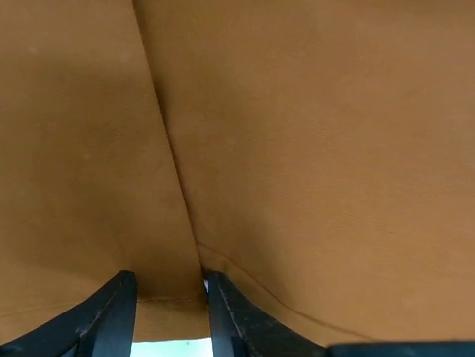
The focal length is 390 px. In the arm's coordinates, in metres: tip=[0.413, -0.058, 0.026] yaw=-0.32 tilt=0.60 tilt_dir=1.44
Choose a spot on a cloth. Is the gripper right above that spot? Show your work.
Cloth: at (311, 142)
Where the gripper would land: (171, 276)
Error right in the image ≈ 0.047 m
Error up in the image ≈ 0.051 m
Image right, in the arm's axes = (cos(yaw), sin(yaw)) = (cos(-0.32), sin(-0.32)) = (0.949, -0.315)
Image up, in the arm's axes = (-sin(yaw), cos(yaw)) = (0.315, 0.949)
Move = error right × image right + error up × image up = 0.047 × (0.949, -0.315) + 0.051 × (0.315, 0.949) = (0.061, 0.034) m
Goal = tip + move = (0.413, -0.058) + (0.061, 0.034) = (0.474, -0.024) m
Distance to move = √(0.061² + 0.034²) = 0.070 m
Lined up (within 0.02 m)? 0.070 ≥ 0.02, so no
